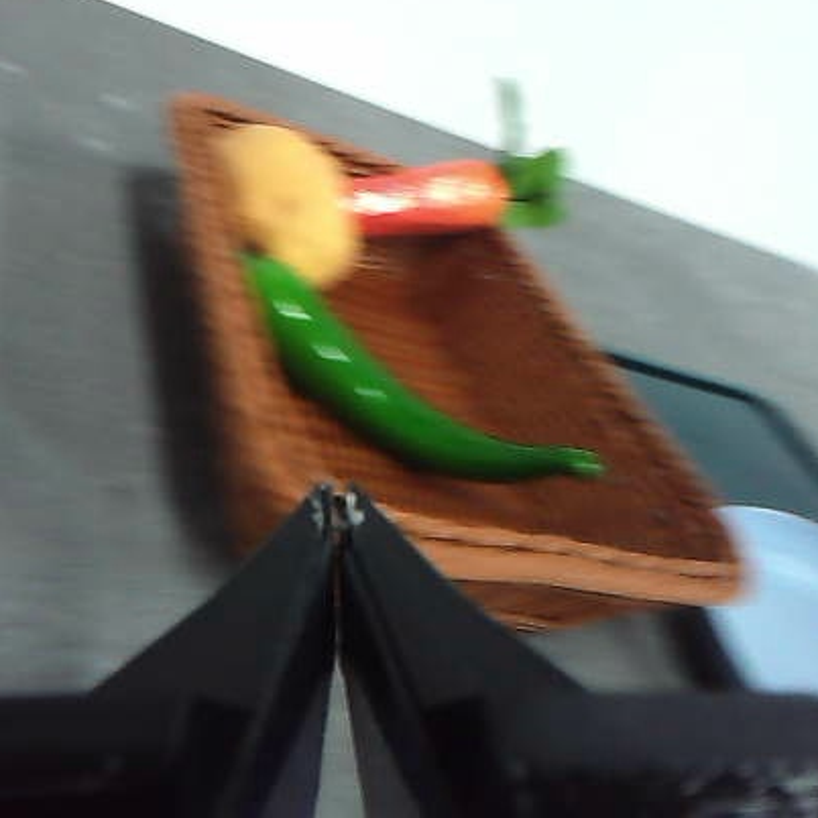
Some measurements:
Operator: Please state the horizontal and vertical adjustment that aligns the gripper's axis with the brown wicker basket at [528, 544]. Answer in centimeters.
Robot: right: 5.3 centimeters and down: 7.3 centimeters
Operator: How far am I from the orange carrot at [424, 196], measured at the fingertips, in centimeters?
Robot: 34.6 centimeters
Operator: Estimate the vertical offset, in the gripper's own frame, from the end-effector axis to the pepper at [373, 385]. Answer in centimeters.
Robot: down: 7.1 centimeters
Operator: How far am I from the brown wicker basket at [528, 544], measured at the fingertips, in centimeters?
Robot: 13.7 centimeters
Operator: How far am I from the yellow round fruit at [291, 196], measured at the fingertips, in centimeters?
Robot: 26.5 centimeters
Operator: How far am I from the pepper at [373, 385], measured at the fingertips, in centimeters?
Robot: 22.0 centimeters
